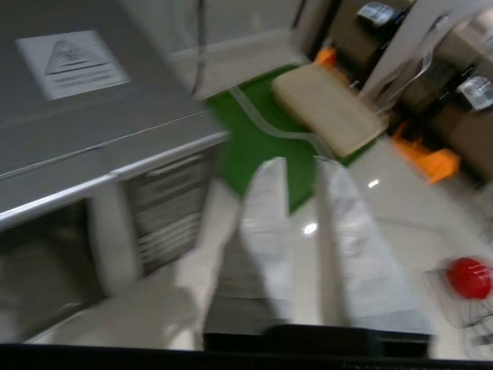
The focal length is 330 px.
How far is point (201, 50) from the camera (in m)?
0.785
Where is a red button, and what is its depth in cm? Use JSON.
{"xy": [469, 277], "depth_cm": 59.3}
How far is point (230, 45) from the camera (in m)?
0.845
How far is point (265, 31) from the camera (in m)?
0.885
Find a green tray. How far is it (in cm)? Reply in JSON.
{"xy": [256, 139], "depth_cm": 71.2}
